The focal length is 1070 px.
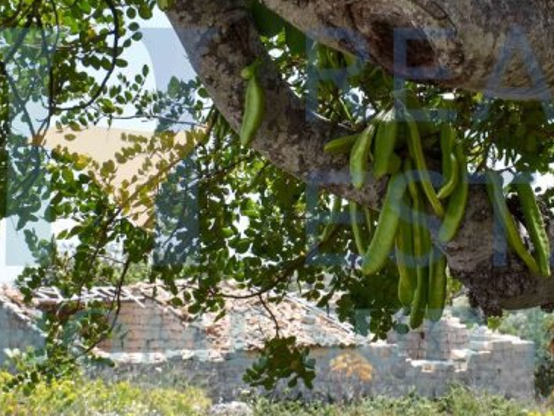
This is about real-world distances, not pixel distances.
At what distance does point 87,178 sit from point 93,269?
37 cm

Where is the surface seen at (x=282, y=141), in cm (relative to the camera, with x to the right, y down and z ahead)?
(1, -10, 157)

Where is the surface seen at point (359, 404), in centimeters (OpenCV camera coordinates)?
(102, 244, 1319)

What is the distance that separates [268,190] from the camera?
15.3ft

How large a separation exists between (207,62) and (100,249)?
2758mm

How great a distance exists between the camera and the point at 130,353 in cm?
1396

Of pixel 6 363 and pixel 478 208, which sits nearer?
pixel 478 208

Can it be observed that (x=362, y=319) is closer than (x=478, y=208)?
No

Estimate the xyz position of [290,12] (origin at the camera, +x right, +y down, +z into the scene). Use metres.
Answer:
(0.02, -0.22, 1.20)

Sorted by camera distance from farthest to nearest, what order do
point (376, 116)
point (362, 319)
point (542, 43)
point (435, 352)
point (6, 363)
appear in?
point (435, 352) > point (6, 363) > point (362, 319) > point (376, 116) > point (542, 43)

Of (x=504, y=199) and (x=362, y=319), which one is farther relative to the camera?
(x=362, y=319)

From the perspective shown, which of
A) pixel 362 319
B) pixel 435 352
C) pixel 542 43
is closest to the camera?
pixel 542 43

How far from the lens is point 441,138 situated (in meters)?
1.40

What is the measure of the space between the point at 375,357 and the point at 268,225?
9866 millimetres

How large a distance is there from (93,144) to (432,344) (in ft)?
36.0

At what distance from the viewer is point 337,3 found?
1144 millimetres

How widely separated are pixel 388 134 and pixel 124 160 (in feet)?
10.9

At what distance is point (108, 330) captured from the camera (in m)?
4.31

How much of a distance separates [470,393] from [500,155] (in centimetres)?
1067

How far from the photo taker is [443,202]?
4.70 feet

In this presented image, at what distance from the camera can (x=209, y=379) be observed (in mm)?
13523

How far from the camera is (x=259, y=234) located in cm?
432

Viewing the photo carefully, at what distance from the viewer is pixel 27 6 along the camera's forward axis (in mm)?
3940
